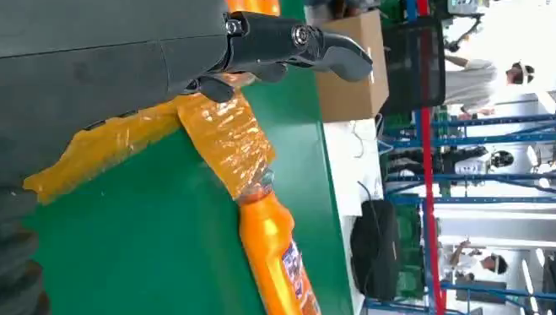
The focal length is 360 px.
Is the camera more than 200 centimetres away from the point at (326, 15)? Answer in JSON.
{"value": false}

What distance separates the point at (326, 15) from the point at (57, 308) (centimetres)? Answer in JSON.
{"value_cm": 80.6}

Tell me by how much the point at (427, 67) is farther from the camera than the point at (182, 107). I need it in centimetres. Answer in JSON.
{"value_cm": 170.1}

